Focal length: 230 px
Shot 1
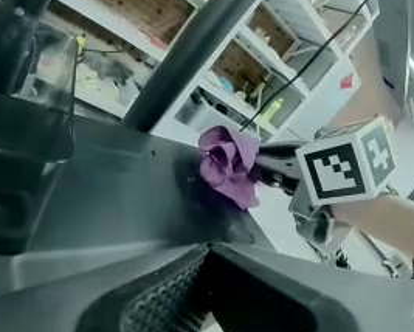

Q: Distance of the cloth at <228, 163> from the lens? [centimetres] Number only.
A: 32.3
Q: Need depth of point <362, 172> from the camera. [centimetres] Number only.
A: 19.4
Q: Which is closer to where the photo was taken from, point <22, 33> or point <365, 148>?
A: point <22, 33>
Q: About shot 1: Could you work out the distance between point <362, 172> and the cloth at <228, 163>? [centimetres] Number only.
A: 17.1
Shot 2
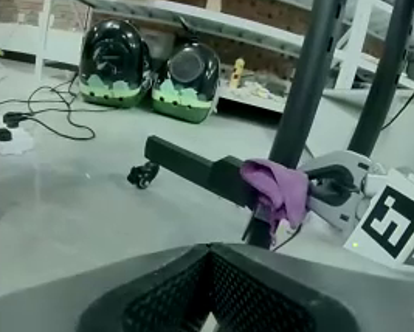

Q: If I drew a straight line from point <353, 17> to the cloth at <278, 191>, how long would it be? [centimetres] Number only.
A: 200.2
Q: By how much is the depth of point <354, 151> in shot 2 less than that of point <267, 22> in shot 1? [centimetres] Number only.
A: 139.1
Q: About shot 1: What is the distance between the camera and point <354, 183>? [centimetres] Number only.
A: 20.2
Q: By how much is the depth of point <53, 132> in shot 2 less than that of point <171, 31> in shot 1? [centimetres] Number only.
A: 102.3
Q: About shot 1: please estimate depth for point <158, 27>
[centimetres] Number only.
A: 162.2
